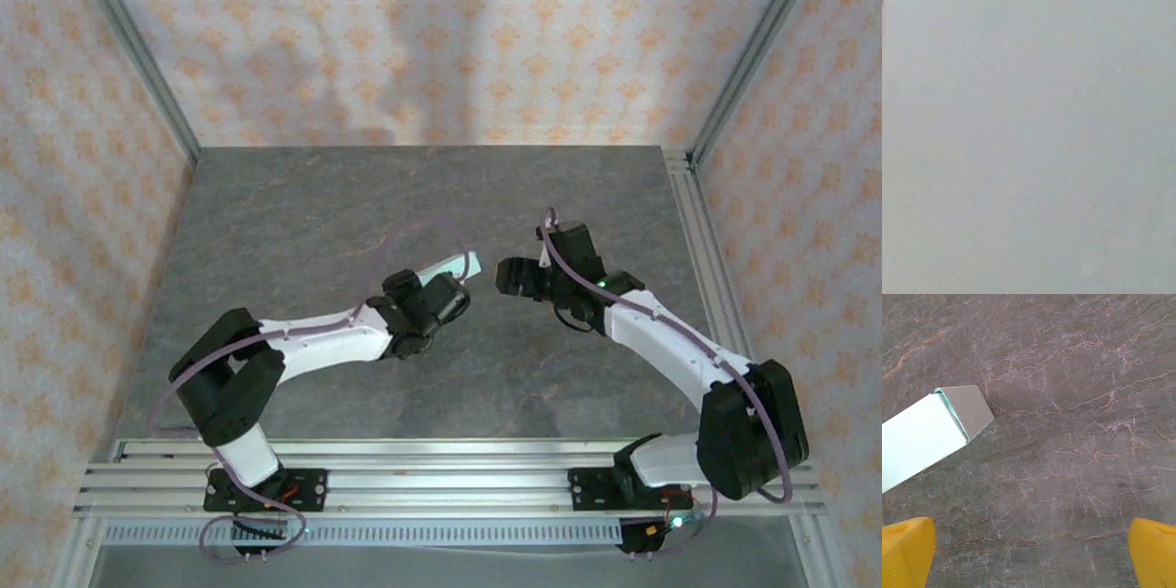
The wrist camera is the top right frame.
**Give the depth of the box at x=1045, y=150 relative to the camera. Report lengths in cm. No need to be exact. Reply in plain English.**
Looking through the camera, the box at x=1045, y=150 is about 6 centimeters away.

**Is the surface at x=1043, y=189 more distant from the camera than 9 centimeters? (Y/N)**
N

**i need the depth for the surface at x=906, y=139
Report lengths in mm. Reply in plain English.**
The distance from the camera to the surface at x=906, y=139 is 66 millimeters.

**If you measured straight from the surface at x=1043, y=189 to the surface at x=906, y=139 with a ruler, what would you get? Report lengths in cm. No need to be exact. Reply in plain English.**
Straight-line distance, the surface at x=1043, y=189 to the surface at x=906, y=139: 2 centimeters.

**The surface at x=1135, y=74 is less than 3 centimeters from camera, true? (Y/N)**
N

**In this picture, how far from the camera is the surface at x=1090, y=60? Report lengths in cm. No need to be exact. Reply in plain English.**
The depth of the surface at x=1090, y=60 is 6 centimeters.

